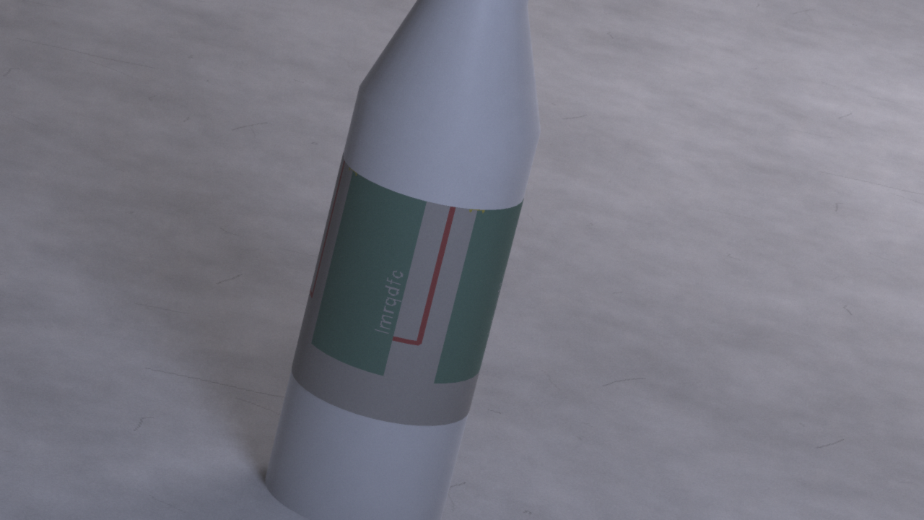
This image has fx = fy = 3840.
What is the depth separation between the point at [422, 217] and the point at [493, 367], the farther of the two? 0.7 feet
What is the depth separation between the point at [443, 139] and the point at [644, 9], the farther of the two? 2.7 feet
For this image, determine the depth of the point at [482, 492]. 4.3 feet
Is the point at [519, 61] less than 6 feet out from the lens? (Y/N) Y
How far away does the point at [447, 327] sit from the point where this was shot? 4.0 feet
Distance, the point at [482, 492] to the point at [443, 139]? 0.5 feet
